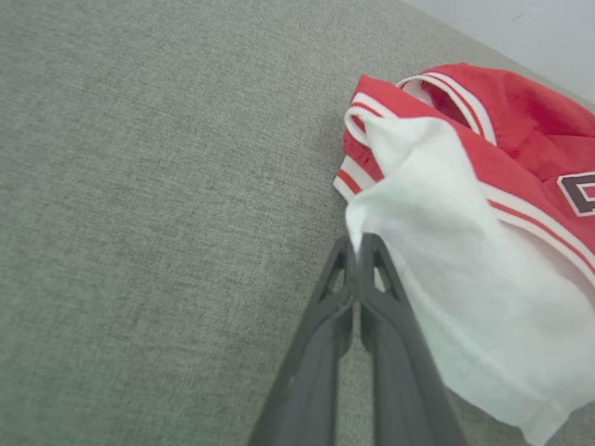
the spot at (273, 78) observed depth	18.5 cm.
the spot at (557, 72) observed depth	49.8 cm.
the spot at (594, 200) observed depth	17.5 cm.
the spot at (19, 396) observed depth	10.5 cm.
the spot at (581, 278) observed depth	12.4 cm.
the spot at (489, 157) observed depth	15.9 cm.
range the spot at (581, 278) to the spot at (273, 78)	16.5 cm.
